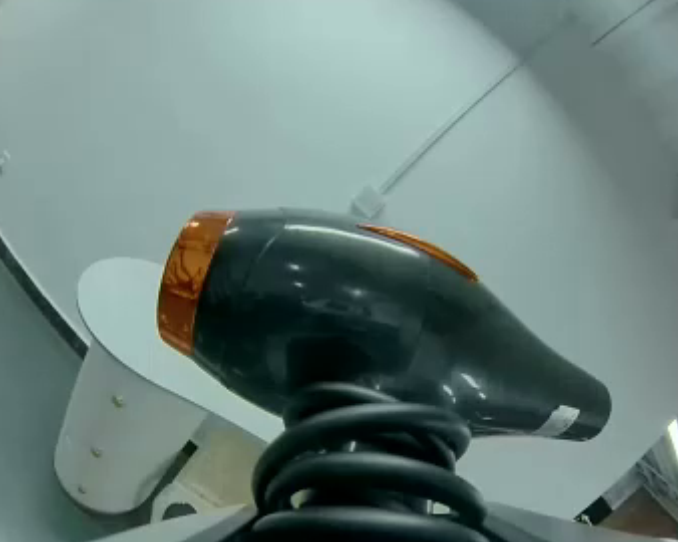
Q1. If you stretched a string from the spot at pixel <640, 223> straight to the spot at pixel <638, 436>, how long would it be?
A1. 1146 millimetres

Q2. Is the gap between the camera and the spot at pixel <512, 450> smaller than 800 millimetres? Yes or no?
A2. no

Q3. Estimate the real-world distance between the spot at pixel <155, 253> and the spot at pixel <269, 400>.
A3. 1235 millimetres

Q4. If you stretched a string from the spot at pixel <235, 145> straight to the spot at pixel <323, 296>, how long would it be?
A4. 1162 millimetres

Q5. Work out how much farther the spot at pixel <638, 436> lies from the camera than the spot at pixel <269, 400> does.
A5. 915 millimetres

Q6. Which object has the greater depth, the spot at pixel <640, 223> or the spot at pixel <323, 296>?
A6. the spot at pixel <640, 223>

